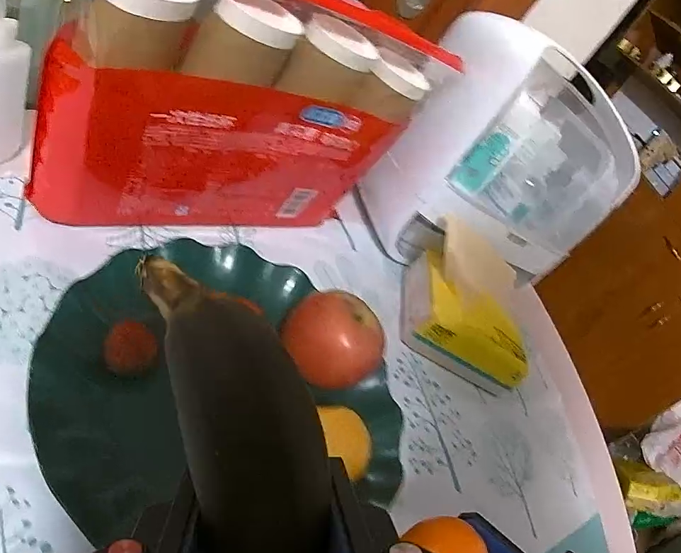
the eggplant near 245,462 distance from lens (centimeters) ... 7.8
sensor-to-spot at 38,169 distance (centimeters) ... 24.4
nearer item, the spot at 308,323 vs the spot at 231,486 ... spot at 231,486
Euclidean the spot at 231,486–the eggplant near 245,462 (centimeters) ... 0.6
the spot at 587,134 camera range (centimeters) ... 45.1
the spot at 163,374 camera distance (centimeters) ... 24.4
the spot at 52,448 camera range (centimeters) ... 16.5
